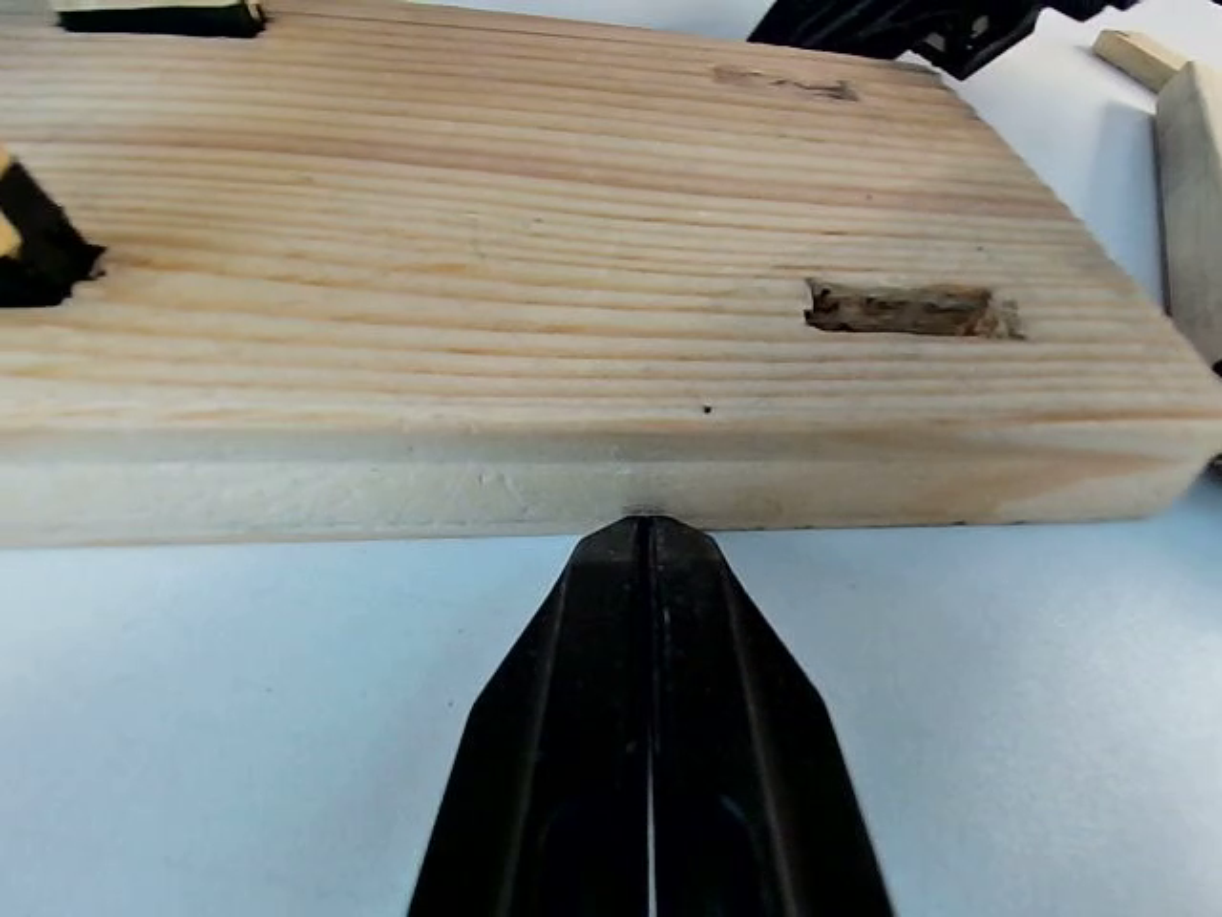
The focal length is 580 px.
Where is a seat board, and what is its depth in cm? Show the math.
Pixel: (575, 287)
Opposite edges: (105, 274), (1101, 251)
Apparent size = √((1101 − 105)² + (274 − 251)²) = 996 px
Real size ≈ 17.8 cm
Distance = focal length × real size ÷ apparent size = 580 × 17.8 ÷ 996 = 10.4 cm
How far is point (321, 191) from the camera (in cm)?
10.1
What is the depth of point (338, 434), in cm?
7.7
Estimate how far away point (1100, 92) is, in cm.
25.3
